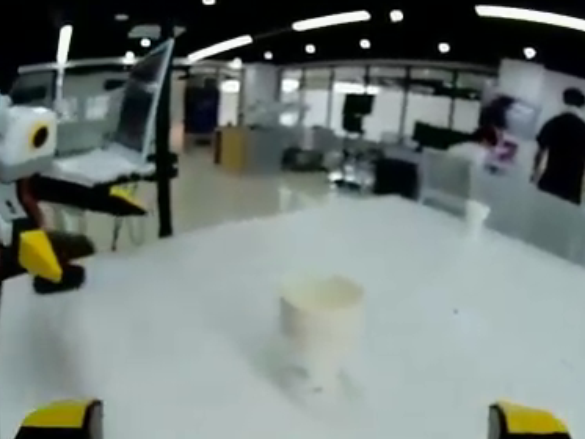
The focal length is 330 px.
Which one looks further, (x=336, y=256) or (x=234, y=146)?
(x=234, y=146)

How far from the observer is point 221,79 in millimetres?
5798

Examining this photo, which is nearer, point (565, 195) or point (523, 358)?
point (523, 358)

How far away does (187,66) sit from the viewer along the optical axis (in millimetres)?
5662

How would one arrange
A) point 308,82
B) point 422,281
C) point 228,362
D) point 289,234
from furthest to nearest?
point 308,82 > point 289,234 > point 422,281 > point 228,362

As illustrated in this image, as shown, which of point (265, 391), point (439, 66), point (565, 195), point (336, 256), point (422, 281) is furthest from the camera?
point (439, 66)

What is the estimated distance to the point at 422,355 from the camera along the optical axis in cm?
36.1

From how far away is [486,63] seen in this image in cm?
435.3

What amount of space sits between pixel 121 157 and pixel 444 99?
227.86 inches

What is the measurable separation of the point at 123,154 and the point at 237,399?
60.6 centimetres

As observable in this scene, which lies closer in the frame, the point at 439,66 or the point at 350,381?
the point at 350,381

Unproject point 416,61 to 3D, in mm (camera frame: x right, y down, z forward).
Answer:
(2163, -2858, 5171)

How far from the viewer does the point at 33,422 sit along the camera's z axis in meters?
0.063

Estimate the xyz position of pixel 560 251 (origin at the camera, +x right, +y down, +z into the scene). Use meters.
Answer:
(0.816, 0.067, 0.770)

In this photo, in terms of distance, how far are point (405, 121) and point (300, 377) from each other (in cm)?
601.8

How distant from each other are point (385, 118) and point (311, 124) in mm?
1370

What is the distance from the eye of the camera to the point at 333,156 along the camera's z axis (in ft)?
18.873

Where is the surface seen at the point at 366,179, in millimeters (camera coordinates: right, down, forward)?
(1172, -654, 5229)

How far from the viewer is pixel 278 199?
13.673 feet

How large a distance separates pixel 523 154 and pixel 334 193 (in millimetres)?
2711

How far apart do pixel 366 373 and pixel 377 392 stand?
30 millimetres

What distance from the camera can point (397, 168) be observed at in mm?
4592

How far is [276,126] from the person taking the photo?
564.1 centimetres
